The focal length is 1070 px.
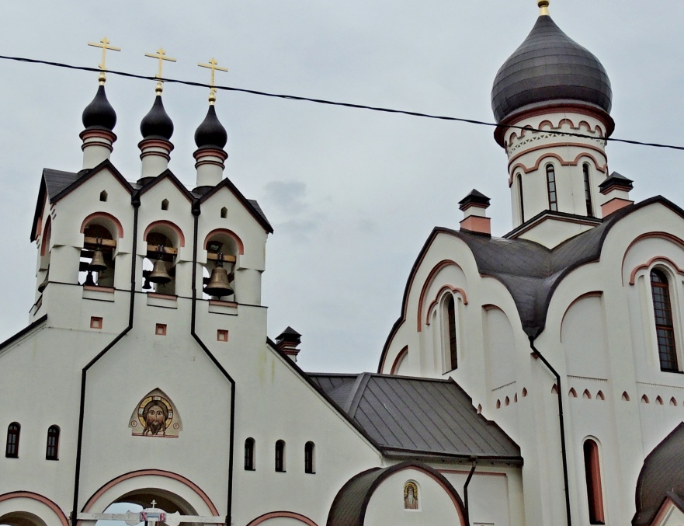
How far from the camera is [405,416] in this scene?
66.6 feet

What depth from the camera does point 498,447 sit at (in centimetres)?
2005

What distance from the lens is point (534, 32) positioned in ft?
88.9

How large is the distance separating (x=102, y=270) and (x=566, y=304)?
28.8 ft

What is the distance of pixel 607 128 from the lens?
26.6m

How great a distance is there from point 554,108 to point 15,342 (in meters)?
14.7

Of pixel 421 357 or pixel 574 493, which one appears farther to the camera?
pixel 421 357

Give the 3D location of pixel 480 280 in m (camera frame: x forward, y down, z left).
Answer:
(21.95, 0.35, -2.84)

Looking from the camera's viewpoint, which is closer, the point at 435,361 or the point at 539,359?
the point at 539,359

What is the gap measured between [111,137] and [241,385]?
17.1ft

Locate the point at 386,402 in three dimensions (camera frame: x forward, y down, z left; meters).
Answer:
(20.57, 2.70, -0.85)

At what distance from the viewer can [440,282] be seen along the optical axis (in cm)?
2356

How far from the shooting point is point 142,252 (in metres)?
18.2

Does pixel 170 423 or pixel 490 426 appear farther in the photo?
pixel 490 426

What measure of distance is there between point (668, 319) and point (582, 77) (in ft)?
22.8

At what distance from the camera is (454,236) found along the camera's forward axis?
2320cm

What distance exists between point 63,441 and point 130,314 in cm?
236

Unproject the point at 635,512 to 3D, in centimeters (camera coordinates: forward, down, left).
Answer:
(1971, 463, -545)

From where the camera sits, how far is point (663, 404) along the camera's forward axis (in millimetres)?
20966

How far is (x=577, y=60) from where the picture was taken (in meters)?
26.2

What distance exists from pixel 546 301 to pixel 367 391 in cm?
384
